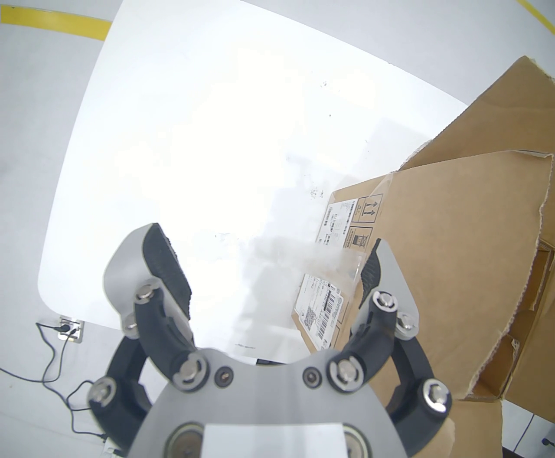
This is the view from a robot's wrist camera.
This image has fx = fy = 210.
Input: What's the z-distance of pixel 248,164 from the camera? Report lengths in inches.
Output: 13.6 in.
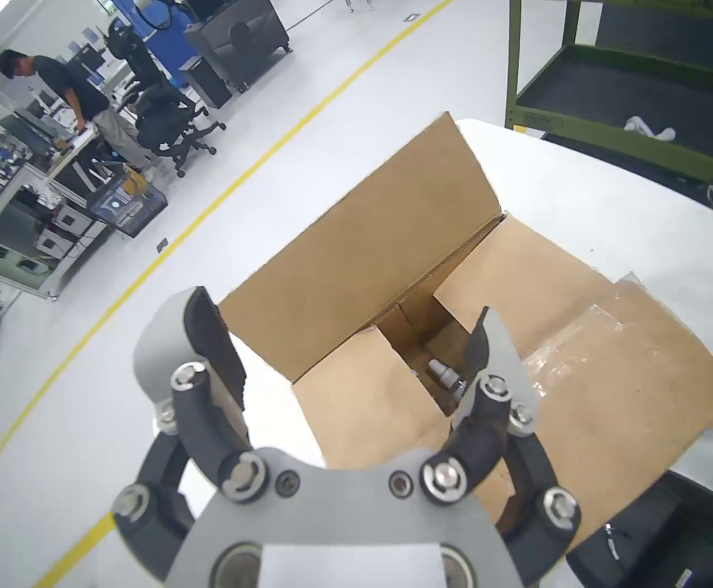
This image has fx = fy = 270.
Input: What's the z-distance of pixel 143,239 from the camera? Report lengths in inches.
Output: 87.7 in.
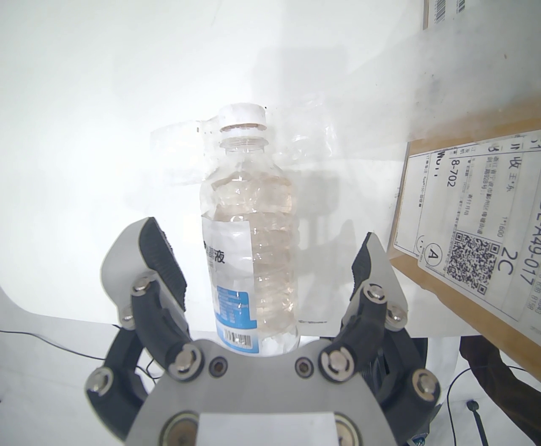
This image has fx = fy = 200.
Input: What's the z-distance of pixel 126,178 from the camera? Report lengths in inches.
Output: 6.8 in.
